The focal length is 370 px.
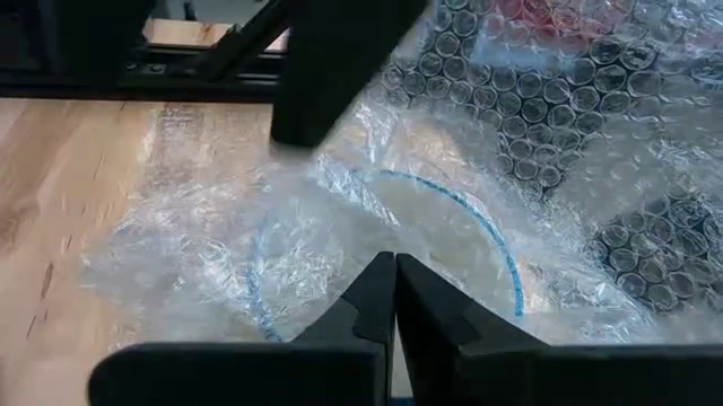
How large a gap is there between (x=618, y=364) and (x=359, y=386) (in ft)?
0.082

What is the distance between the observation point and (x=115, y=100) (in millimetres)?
296

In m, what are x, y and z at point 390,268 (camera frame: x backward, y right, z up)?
(-0.092, 0.006, -0.015)

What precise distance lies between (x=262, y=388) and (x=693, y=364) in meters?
0.042

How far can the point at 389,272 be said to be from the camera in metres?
0.090

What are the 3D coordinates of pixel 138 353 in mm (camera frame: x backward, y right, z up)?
(-34, -21, -14)

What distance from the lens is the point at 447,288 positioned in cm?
8.1

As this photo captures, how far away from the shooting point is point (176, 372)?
0.114 feet

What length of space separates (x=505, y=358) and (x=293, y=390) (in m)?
0.025

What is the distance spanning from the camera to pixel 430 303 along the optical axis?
0.073m

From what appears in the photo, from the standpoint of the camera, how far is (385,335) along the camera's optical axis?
0.061m

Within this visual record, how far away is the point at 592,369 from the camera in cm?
3.5

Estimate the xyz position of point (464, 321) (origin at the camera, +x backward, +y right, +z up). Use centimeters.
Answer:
(-6.5, 1.8, -2.1)

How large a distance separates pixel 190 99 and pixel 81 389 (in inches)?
9.18

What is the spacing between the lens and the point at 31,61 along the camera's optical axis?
289 millimetres

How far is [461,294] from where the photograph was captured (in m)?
0.077
